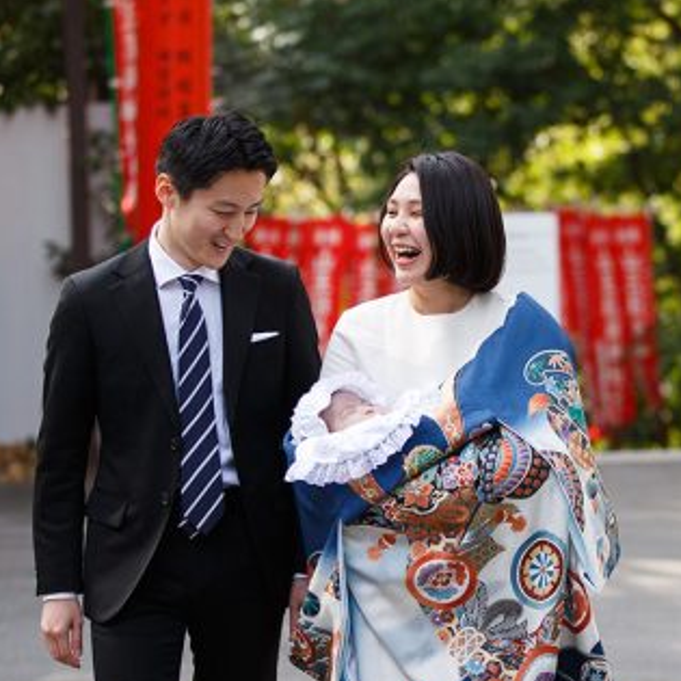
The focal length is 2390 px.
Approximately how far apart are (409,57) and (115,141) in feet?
15.8

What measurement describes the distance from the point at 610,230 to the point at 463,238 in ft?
41.2

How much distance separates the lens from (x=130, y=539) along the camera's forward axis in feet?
14.6

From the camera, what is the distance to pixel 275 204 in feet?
68.8

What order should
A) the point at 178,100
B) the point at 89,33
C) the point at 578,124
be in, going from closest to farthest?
1. the point at 178,100
2. the point at 89,33
3. the point at 578,124

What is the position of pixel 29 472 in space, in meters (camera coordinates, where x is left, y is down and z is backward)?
(1.81, 0.77, -13.97)

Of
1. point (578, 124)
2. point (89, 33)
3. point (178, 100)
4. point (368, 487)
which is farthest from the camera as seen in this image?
point (578, 124)

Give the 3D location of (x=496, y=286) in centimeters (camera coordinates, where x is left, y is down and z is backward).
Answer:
(-29, -10, -446)

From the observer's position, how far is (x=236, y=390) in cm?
451

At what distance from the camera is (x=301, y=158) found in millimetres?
20526

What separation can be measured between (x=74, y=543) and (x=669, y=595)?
17.5 feet

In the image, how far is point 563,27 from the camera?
1923 cm

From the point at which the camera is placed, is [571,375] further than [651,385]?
No

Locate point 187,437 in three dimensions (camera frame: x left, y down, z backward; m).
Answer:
(0.29, 0.18, -4.47)

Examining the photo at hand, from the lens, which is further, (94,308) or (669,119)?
(669,119)

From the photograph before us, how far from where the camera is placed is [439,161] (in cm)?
437

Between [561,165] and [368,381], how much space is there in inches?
648

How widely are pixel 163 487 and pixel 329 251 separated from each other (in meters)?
11.6

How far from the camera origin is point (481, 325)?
14.5 feet

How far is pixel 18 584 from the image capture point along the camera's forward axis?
398 inches

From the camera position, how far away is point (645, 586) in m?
9.71

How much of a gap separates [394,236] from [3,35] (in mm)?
11137

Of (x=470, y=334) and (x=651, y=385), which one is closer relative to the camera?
(x=470, y=334)
